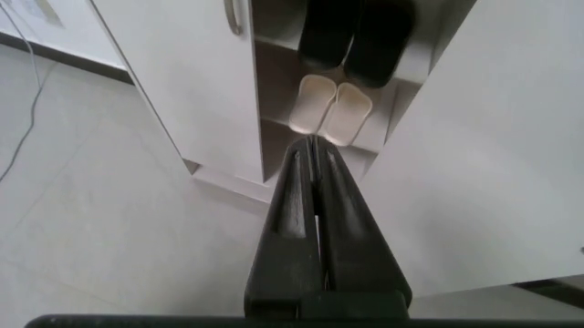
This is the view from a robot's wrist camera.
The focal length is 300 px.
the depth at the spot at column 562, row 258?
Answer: approximately 50.5 cm
